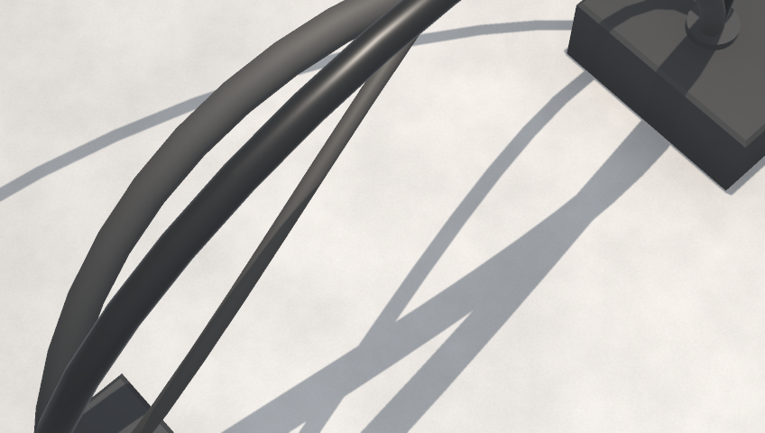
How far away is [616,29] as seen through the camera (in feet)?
2.27

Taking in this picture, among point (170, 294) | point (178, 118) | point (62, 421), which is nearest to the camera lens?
point (62, 421)

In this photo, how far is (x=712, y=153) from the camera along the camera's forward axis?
0.69m

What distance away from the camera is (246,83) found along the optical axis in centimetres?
42.0

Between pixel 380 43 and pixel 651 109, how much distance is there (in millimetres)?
360

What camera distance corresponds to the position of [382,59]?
376 millimetres

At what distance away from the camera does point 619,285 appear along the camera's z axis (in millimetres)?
682

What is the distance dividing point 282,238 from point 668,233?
1.044 feet

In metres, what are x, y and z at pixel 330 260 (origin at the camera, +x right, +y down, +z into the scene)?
(-0.025, 0.021, 0.689)

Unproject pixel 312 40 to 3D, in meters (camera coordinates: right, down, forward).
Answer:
(-0.021, -0.053, 0.422)

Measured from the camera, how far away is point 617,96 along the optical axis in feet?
2.38

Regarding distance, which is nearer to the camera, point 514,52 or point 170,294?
point 170,294

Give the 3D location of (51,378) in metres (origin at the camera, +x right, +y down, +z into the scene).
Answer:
(-0.109, 0.053, 0.464)

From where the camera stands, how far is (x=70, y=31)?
750mm

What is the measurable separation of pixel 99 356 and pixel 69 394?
0.02 m

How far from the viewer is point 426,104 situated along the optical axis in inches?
28.66

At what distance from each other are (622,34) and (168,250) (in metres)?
0.38

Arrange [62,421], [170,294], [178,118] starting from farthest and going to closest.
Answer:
1. [178,118]
2. [170,294]
3. [62,421]

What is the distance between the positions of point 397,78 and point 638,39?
0.13 meters

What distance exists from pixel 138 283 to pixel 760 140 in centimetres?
39.1

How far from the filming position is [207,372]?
66.4cm

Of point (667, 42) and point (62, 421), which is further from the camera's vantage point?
point (667, 42)

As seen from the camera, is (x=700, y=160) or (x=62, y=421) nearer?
(x=62, y=421)
